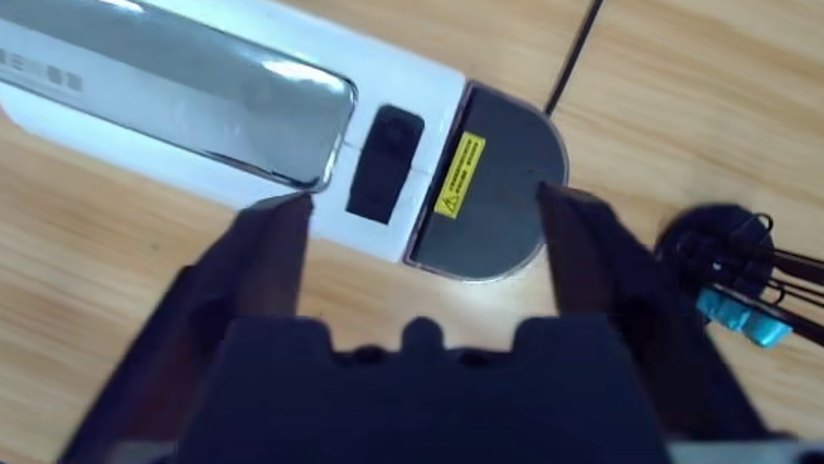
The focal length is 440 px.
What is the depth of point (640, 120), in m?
0.397
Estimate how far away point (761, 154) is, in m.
0.402
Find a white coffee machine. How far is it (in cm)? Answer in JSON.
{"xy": [178, 92], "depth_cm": 17.6}
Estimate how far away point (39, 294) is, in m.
0.411
